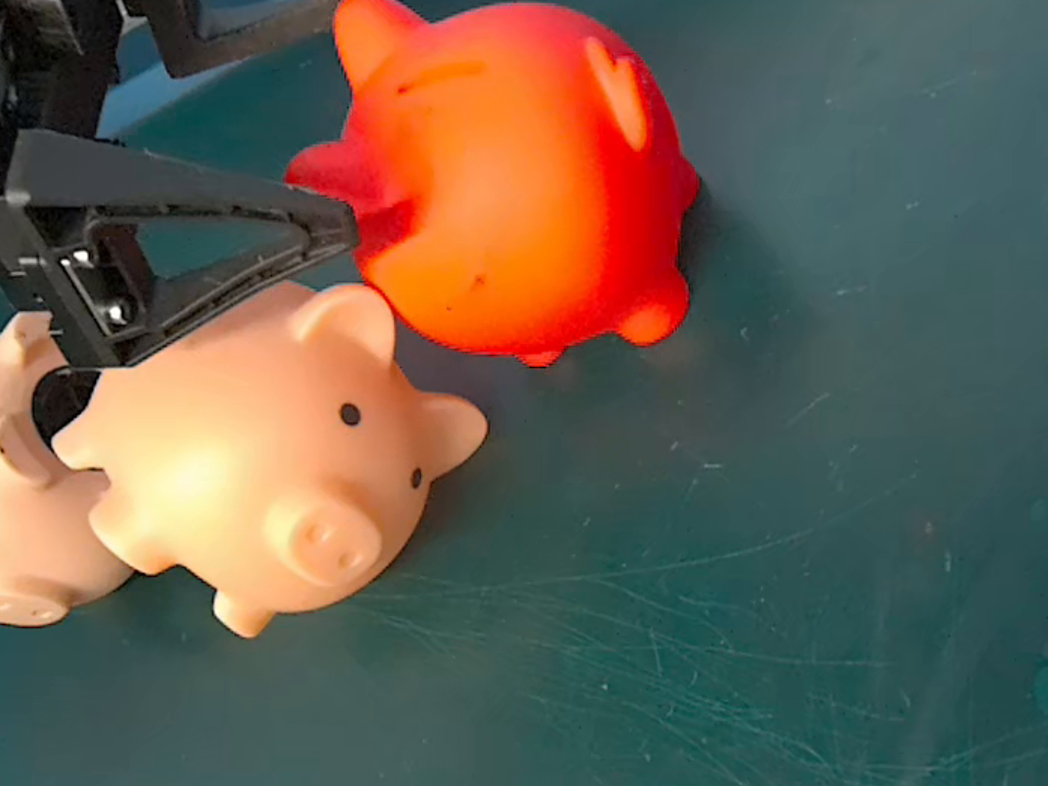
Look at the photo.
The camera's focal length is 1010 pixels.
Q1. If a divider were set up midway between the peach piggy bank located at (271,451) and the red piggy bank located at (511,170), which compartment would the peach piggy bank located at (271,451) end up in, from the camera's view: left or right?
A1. Left.

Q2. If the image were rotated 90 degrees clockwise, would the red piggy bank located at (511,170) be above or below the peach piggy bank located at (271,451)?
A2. Below.

